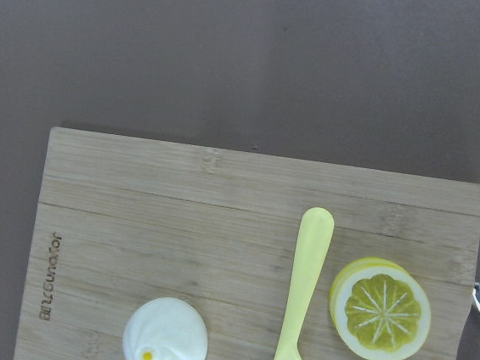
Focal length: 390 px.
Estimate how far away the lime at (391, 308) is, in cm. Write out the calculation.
Real span ≈ 6.1 cm
Endpoints: (330, 308), (430, 308)
Span in pixels = 430 − 330 = 100 px
Distance from the camera = focal length × real span ÷ span in pixels = 390 × 6.1 ÷ 100 = 23.8 cm
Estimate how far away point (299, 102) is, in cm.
29.9
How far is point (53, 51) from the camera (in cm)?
35.2
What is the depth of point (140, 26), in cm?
33.4
